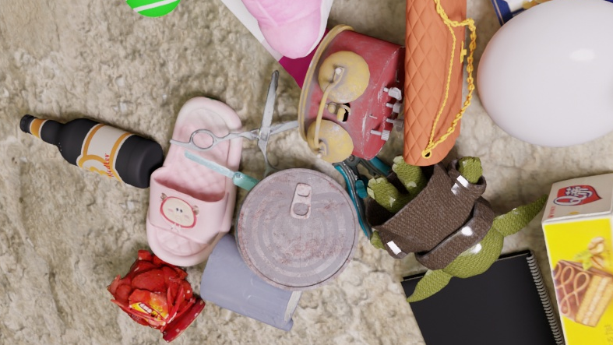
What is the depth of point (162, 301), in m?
0.852
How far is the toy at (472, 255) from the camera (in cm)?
71.6
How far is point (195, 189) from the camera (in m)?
0.808
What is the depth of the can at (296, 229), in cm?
77.3
